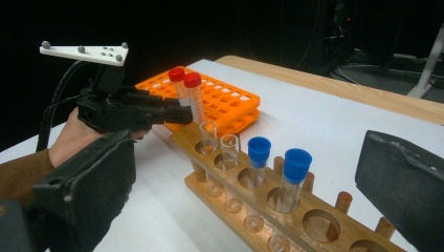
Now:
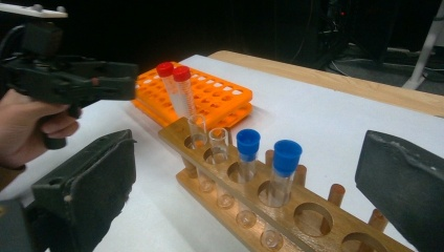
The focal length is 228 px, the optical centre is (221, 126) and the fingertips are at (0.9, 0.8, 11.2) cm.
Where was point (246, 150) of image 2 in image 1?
[257, 157]
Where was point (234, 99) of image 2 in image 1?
[241, 105]
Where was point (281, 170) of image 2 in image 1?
[291, 178]
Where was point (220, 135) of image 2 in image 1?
[229, 141]
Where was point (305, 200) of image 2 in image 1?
[313, 206]
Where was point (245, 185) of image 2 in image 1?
[255, 190]
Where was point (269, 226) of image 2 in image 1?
[277, 231]
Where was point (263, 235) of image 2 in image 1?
[270, 240]
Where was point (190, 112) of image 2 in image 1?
[199, 118]
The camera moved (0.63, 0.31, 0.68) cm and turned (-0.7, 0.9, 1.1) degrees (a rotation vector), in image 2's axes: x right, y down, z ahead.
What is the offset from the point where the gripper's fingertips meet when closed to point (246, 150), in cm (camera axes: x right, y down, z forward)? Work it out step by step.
In image 1: (257, 157)
Lens distortion: small
Without the rotation = (257, 157) rotated by (0.7, -0.9, -1.1) degrees = (254, 153)
Disparity in x = 254 − 246 = 8 px, too small to triangulate
Estimated depth ≈ 15.3 cm
Right of the camera = (x − centre x) × depth / focal length = (246 − 221) × 15.3 / 228 = 1.7 cm
Down from the camera = (y − centre y) × depth / focal length = (150 − 126) × 15.3 / 228 = 1.6 cm
Offset = (right, down, depth) − fingertips = (1.7, 1.6, 15.3) − (0.9, 0.8, 11.2) = (0.8, 0.8, 4.1) cm
Would the fingertips close on that exact spot? no
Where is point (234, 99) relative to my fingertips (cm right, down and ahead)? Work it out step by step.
In image 1: (241, 105)
Lens distortion: small
Without the rotation = (241, 105) rotated by (0.7, -0.9, -1.1) degrees = (237, 102)
Disparity in x = 237 − 234 = 3 px, too small to triangulate
Estimated depth ≈ 33.5 cm
Right of the camera = (x − centre x) × depth / focal length = (234 − 221) × 33.5 / 228 = 1.9 cm
Down from the camera = (y − centre y) × depth / focal length = (99 − 126) × 33.5 / 228 = -4.0 cm
Offset = (right, down, depth) − fingertips = (1.9, -4.0, 33.5) − (0.9, 0.8, 11.2) = (1.0, -4.8, 22.3) cm
Would the fingertips close on that exact spot? no
